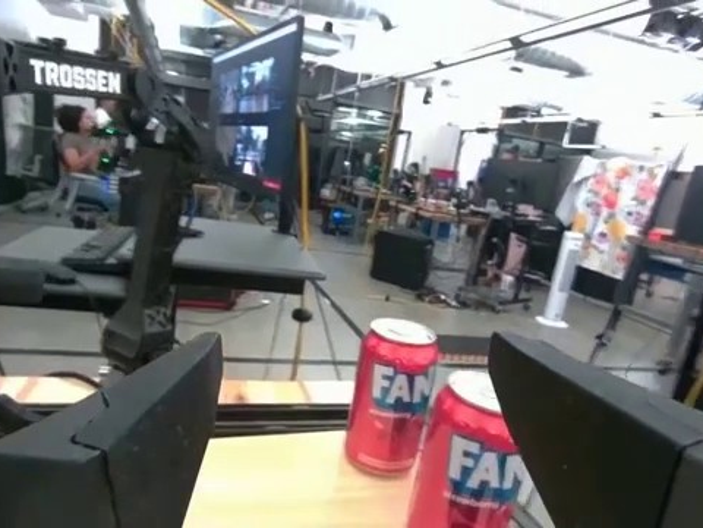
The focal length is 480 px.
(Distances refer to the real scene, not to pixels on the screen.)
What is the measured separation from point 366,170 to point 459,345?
2.68m

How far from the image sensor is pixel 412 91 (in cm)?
537.5

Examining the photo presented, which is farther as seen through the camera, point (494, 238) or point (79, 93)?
point (494, 238)

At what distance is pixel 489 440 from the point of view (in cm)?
28.0

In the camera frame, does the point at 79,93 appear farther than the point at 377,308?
No

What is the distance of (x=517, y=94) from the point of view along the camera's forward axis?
530.3cm

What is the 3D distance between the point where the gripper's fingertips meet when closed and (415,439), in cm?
32.6

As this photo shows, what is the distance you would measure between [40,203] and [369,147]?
12.554ft

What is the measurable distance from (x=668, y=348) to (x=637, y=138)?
2.52 metres

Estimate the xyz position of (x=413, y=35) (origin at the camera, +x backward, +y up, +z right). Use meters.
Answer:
(-4.950, 2.367, 0.635)

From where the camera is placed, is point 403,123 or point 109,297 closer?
point 109,297

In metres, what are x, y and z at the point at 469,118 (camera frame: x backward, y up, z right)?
(-5.386, 1.632, 1.304)

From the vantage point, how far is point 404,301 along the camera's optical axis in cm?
441.4

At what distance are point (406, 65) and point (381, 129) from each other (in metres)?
0.73

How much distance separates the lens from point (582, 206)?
216.79 inches

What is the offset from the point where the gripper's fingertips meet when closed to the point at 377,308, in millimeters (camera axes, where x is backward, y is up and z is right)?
(-3910, -358, 203)

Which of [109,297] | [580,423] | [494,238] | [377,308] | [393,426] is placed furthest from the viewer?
[494,238]

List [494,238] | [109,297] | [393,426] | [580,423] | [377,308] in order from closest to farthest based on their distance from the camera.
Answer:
[580,423] → [393,426] → [109,297] → [377,308] → [494,238]

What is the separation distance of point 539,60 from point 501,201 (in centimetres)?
174.5

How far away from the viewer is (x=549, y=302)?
15.035 ft

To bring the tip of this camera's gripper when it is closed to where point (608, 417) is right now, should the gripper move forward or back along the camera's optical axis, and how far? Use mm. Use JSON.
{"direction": "back", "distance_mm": 38}

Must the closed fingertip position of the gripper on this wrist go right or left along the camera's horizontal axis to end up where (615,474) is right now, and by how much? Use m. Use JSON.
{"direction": "right", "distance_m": 0.036}

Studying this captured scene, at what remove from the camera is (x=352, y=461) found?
409 millimetres

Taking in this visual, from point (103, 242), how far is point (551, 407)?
1.31 m

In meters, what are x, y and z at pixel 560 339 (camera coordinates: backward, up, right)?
(-3.994, -0.619, 1.702)

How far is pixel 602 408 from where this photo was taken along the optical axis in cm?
7.3

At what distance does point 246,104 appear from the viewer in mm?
1136
